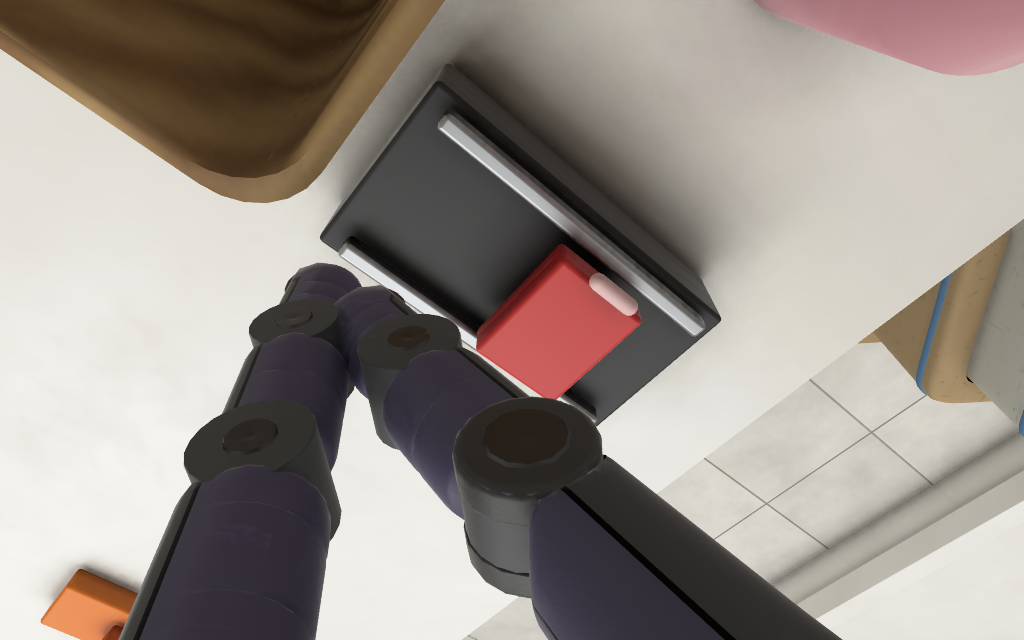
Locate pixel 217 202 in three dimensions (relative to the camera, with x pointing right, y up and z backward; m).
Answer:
(-0.121, 0.048, -0.271)

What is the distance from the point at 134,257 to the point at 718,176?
24.8 cm

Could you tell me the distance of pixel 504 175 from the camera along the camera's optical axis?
0.219m

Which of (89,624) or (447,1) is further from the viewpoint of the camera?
(89,624)

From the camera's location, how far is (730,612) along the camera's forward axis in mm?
60

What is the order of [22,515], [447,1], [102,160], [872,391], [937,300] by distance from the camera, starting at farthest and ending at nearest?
1. [872,391]
2. [937,300]
3. [22,515]
4. [102,160]
5. [447,1]

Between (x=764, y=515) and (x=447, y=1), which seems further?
(x=764, y=515)

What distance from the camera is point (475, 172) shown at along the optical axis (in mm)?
228

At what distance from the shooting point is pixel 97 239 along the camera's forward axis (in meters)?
0.280

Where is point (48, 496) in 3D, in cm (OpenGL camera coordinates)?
(-25.3, -9.6, -35.9)

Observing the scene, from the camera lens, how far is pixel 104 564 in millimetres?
388

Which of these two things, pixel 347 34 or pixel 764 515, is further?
pixel 764 515

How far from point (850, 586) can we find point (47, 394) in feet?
5.697

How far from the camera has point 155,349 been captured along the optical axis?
309 millimetres

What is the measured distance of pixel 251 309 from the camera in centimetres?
29.7

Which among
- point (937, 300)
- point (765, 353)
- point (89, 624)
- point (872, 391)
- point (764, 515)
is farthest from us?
point (764, 515)

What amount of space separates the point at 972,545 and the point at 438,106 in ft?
5.646

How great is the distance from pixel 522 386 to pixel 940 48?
0.715ft

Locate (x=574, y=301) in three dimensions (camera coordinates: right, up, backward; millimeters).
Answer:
(21, 6, -225)

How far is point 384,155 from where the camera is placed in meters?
0.225

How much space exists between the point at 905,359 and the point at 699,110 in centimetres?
81.2

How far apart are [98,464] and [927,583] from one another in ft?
6.115

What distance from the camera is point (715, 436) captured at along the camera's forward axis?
1.093 ft
